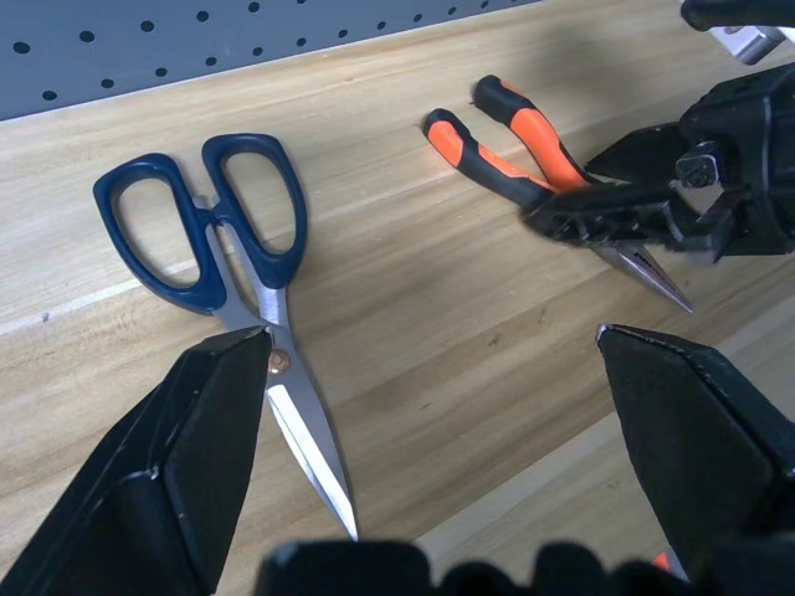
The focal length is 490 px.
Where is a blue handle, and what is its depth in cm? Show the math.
Pixel: (275, 267)
Endpoints: (216, 218), (304, 202)
Span in the image = √((304 - 216)² + (218 - 202)²) = 89 px
Physical span ≈ 3.9 cm
Distance = focal length × physical span / span in the image = 490 × 3.9 / 89 = 21.5 cm
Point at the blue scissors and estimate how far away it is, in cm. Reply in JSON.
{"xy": [296, 406], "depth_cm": 18.4}
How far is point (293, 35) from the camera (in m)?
0.270
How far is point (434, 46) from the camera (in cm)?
28.5
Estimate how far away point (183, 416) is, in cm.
6.7
